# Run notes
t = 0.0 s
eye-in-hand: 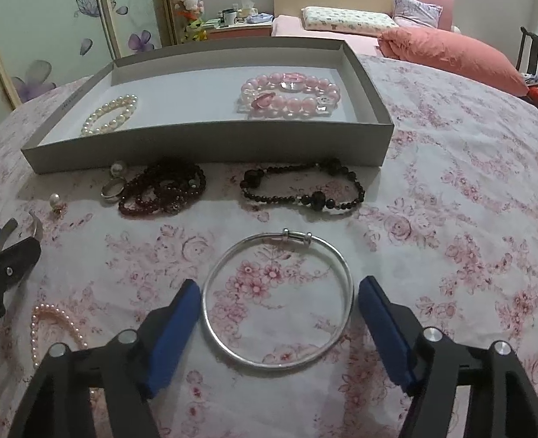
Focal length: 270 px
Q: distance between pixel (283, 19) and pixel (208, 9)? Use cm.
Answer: 65.0
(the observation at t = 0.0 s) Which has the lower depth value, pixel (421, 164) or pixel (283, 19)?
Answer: pixel (421, 164)
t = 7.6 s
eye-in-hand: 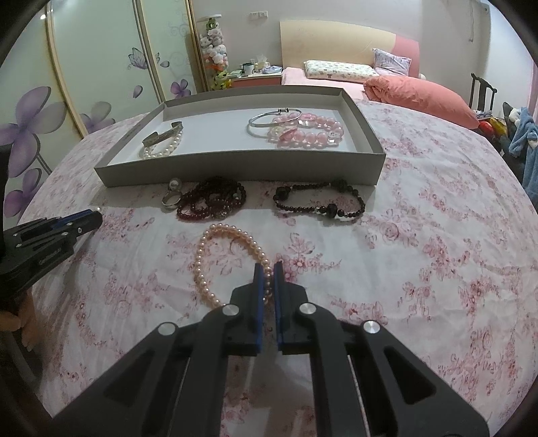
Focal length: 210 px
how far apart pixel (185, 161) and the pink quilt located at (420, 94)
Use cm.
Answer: 123.4
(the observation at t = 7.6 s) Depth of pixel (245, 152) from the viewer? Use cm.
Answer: 15.9
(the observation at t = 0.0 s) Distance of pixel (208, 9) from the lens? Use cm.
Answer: 160.7
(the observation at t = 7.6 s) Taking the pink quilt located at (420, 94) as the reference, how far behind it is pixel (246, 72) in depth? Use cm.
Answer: 86.7
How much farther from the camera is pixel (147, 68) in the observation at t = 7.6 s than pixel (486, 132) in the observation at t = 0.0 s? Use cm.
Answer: 81.0
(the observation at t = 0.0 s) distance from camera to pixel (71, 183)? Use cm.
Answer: 18.1
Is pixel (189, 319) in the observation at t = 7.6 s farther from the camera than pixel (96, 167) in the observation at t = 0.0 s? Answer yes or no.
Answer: No
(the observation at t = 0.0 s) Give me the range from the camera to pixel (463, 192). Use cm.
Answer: 15.5
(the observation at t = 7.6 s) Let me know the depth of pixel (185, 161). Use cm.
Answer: 17.2
